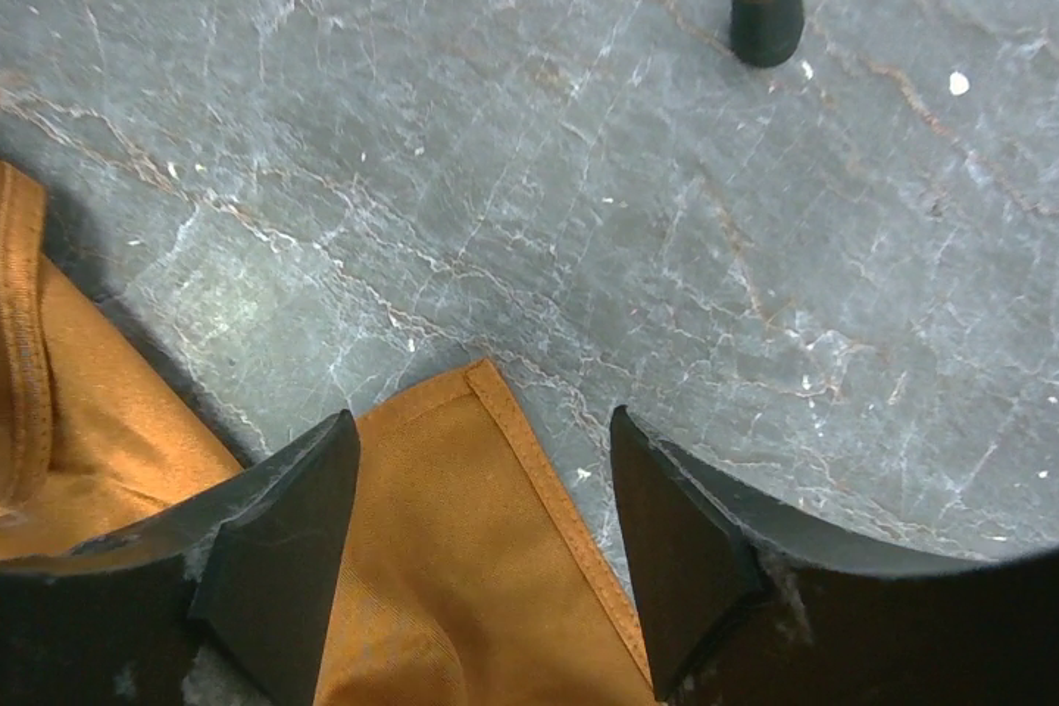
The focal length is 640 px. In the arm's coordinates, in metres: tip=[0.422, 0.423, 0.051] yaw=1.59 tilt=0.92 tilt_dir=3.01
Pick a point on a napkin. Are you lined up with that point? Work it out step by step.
Napkin: pixel (472, 500)
Where the gripper would land if lowered straight down: (461, 415)
Offset right in the picture ≈ 0.004 m
Offset up in the picture ≈ -0.025 m
Picture right, in the arm's axes = (cos(yaw), sin(yaw)) = (cos(1.59), sin(1.59)) = (-0.019, 1.000)
Picture up, in the arm's axes = (-sin(yaw), cos(yaw)) = (-1.000, -0.019)
Move = offset right × picture right + offset up × picture up = 0.004 × (-0.019, 1.000) + (-0.025) × (-1.000, -0.019) = (0.025, 0.004) m
New position = tip + move = (0.422, 0.423) + (0.025, 0.004) = (0.447, 0.427) m
Length of the move = √(0.025² + 0.004²) = 0.025 m
Lined up (within 0.02 m)? 0.025 ≥ 0.02, so no
